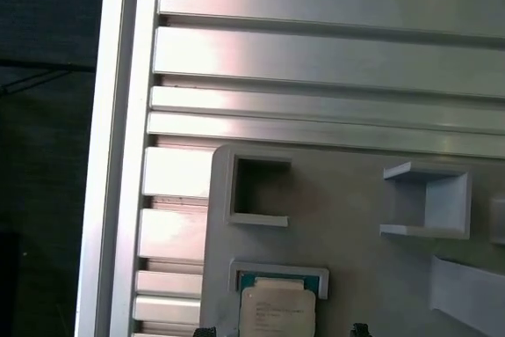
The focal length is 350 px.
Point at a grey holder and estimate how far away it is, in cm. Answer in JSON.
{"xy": [432, 192], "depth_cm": 21.0}
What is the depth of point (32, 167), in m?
1.083
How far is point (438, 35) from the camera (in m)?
0.228
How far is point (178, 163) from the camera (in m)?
0.226
